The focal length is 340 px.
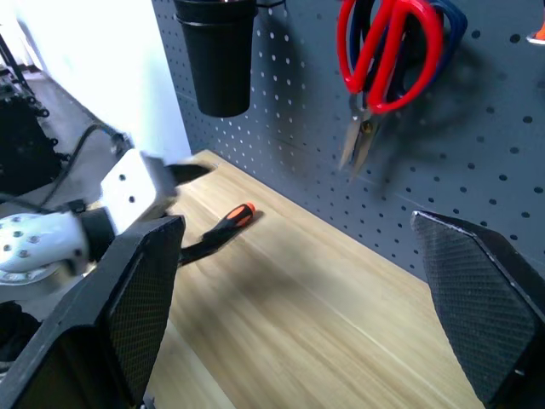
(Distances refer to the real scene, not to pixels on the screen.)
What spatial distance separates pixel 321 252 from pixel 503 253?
359mm

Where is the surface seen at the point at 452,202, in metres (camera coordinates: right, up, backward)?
(0.182, 0.002, -0.328)

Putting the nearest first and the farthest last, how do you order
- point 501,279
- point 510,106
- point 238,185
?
1. point 501,279
2. point 510,106
3. point 238,185

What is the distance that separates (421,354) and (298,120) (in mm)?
300

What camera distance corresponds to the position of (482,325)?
0.071 m

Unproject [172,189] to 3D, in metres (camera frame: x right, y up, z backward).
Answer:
(-0.071, 0.011, -0.253)

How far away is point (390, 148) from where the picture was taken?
348mm

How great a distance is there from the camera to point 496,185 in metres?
0.284

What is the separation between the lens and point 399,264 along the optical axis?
438 mm

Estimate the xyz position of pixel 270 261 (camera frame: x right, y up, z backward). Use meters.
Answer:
(0.004, -0.072, -0.428)

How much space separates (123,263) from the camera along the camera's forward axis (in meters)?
0.070

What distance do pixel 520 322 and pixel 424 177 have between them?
0.301 m

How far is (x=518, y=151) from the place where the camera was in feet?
0.842

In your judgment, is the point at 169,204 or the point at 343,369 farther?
the point at 343,369

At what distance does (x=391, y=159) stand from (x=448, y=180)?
0.062m

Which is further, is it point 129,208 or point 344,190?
point 344,190

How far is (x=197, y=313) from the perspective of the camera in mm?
378

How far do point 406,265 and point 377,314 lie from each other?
10.6cm

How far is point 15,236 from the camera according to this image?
0.236 m

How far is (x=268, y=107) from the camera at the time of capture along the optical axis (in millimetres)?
473

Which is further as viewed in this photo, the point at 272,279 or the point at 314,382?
the point at 272,279

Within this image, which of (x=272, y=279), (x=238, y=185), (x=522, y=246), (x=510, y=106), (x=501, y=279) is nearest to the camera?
(x=501, y=279)

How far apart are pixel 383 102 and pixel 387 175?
0.363 feet
